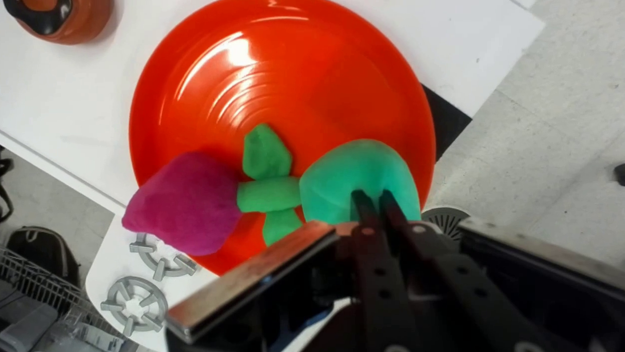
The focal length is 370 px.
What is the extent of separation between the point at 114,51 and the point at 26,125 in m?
0.089

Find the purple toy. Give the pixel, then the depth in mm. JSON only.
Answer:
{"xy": [191, 201], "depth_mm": 206}

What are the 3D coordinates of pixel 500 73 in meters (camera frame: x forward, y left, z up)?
(0.206, -0.105, 0.058)

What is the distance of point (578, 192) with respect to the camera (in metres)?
1.022

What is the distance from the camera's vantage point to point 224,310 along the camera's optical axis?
0.088 metres

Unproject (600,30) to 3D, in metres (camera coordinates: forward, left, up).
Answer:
(0.891, -0.699, 0.352)

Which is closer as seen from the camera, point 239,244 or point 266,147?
point 266,147

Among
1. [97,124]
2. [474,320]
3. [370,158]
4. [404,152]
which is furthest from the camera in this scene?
[97,124]

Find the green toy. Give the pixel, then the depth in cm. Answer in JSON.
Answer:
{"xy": [354, 172], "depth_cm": 16.8}

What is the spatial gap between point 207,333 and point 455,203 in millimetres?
1099

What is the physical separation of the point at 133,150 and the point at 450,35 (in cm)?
20.0

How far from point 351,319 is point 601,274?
71 mm

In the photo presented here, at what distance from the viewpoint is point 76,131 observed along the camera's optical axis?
25.1 centimetres

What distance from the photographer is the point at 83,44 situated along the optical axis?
232 millimetres

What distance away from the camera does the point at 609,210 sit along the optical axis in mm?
1028

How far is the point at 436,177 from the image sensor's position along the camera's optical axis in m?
1.067

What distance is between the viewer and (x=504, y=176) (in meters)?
1.035

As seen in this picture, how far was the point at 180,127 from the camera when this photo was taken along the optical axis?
0.235m

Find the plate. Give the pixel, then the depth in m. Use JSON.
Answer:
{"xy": [317, 87], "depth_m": 0.216}

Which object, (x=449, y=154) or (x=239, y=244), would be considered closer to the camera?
(x=239, y=244)
